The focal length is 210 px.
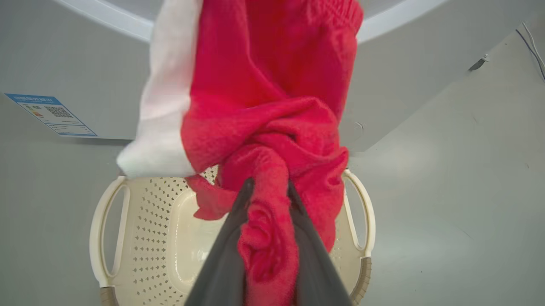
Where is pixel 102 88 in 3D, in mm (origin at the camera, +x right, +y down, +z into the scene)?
(-184, -66, 220)

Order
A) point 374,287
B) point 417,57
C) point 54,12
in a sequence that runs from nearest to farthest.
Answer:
1. point 54,12
2. point 417,57
3. point 374,287

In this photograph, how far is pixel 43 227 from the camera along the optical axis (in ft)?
0.93

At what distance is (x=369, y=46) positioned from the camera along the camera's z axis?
0.676 feet

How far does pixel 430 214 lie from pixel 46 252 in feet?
2.28

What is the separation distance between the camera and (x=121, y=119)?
0.27 meters

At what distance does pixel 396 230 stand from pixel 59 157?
62.9cm

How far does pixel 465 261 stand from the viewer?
16.61 inches

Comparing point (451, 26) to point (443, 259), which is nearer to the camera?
point (451, 26)

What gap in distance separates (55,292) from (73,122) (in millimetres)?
227

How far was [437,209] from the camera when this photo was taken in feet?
1.54

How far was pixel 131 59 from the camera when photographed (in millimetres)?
195

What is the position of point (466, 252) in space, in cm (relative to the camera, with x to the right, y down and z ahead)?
(42.1, 22.6, 43.4)

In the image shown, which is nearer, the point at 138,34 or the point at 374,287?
the point at 138,34

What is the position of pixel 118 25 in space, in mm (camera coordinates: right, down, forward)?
(-129, -104, 169)

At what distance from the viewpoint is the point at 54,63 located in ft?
0.61

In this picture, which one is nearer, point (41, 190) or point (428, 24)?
point (428, 24)

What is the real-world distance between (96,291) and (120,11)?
34.5 centimetres

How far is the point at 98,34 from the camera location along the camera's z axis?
16.9 centimetres

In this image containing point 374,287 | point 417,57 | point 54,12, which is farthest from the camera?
point 374,287

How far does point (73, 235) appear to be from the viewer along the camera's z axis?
290mm

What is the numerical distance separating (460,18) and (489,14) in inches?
1.21

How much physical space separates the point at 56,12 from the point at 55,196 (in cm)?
29.1
